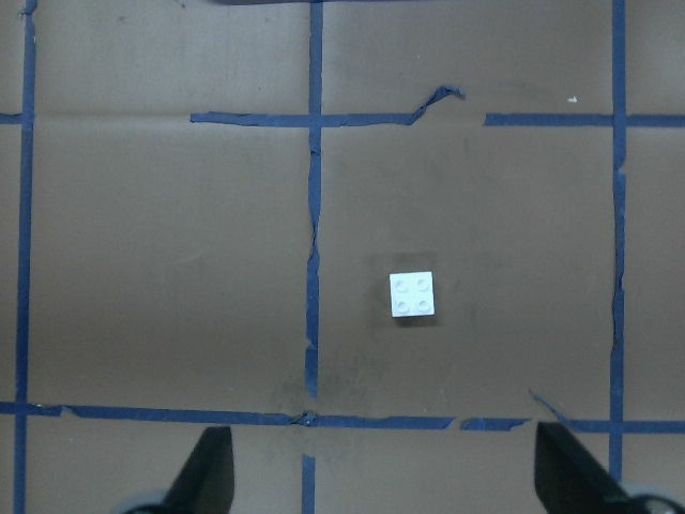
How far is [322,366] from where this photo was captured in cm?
39.7

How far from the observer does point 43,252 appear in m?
0.41

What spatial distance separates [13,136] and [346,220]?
0.29m

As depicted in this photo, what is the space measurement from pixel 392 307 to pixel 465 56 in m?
0.21

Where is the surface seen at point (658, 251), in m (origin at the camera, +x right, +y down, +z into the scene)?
(0.243, -0.005, 0.384)

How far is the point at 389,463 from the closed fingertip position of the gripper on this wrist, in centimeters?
25.6

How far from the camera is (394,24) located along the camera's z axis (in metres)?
0.40

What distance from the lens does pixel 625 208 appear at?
38.6 cm

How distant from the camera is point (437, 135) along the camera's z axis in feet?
1.29

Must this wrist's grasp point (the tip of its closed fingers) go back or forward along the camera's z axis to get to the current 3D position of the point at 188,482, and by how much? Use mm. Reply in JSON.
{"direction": "back", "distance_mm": 45}

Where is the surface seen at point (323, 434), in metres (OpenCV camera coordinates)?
(-0.017, 0.141, 0.396)

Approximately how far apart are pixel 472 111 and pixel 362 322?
188 millimetres

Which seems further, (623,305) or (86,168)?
(86,168)

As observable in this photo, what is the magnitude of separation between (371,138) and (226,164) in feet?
0.39

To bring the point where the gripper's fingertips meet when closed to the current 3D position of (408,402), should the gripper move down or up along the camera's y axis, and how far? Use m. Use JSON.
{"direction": "down", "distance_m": 0.057}

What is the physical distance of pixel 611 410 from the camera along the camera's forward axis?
0.38 meters

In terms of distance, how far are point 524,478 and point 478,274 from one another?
0.531 feet

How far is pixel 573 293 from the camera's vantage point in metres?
0.39

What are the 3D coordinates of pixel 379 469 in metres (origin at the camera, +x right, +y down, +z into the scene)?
(0.027, 0.168, 0.393)

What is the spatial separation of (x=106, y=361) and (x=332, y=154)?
0.25 metres

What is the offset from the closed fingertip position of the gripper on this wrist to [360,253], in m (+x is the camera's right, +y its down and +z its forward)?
(0.001, -0.061, 0.236)

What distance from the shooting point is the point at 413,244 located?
0.39m

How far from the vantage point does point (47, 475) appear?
40.8 centimetres
